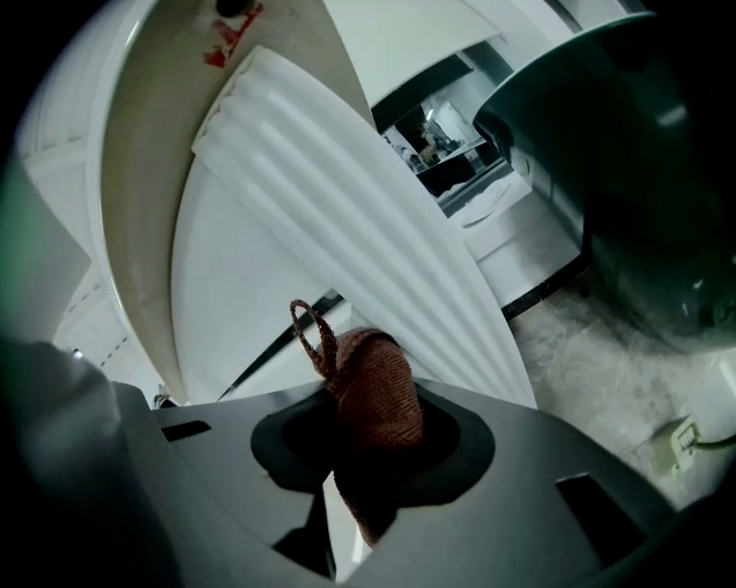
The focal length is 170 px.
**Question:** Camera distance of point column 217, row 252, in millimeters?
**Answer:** roughly 73 millimeters

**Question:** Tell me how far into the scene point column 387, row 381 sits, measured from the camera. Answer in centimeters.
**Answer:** roughly 7.9 centimeters

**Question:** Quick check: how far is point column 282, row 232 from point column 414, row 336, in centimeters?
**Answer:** roughly 7.8 centimeters

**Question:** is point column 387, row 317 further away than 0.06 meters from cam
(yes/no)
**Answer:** yes

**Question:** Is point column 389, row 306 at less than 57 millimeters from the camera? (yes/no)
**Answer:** no

